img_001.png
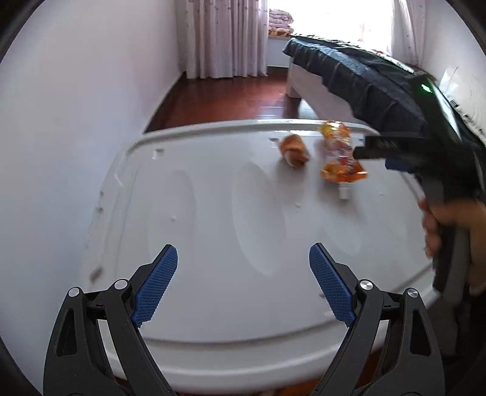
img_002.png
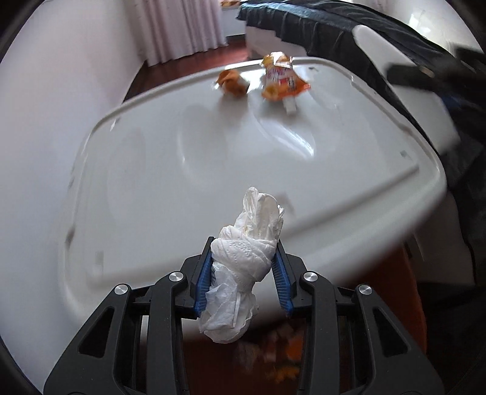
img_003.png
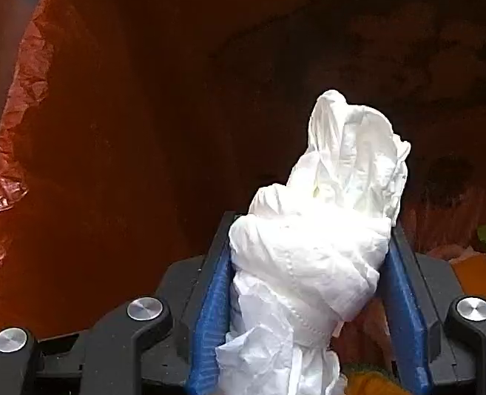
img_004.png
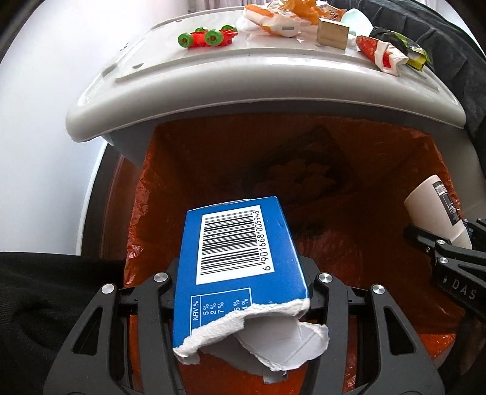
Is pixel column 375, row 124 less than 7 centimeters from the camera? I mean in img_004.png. no
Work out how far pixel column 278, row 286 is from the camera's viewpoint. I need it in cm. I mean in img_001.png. 19.3 centimeters
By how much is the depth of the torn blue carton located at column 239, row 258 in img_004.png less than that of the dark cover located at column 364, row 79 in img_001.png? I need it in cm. 36.9 centimeters
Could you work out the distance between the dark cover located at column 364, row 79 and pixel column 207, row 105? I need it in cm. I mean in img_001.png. 106.9 centimeters
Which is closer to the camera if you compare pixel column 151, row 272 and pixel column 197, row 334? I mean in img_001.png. pixel column 151, row 272
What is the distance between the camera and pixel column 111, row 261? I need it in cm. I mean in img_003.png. 17.6 centimeters
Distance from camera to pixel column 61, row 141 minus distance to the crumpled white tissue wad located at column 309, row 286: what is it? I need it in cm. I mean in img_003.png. 5.9 centimeters
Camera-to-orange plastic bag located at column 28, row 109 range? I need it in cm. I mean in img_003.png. 13.4 centimeters
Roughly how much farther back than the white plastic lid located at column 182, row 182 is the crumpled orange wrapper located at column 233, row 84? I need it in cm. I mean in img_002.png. 5.5 centimeters
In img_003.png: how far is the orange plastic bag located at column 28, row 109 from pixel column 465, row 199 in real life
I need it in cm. 38.0 centimeters
